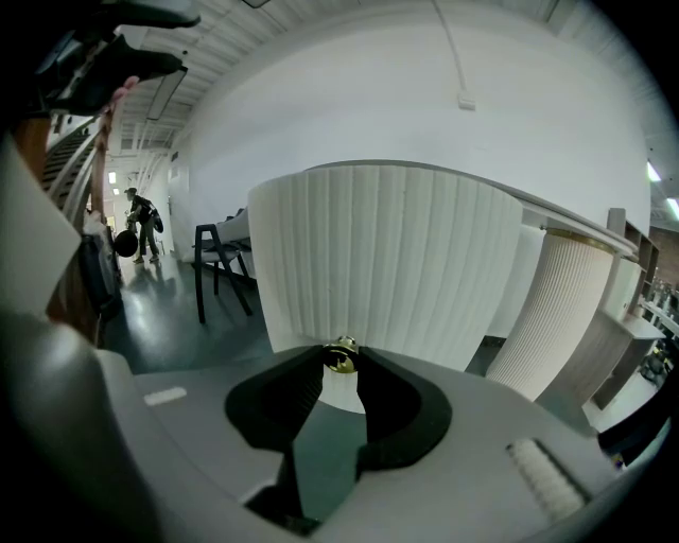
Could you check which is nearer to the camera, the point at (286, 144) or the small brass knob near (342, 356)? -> The small brass knob near (342, 356).
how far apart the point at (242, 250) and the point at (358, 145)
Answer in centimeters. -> 96.9 cm.
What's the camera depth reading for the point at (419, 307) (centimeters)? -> 10.1 cm.
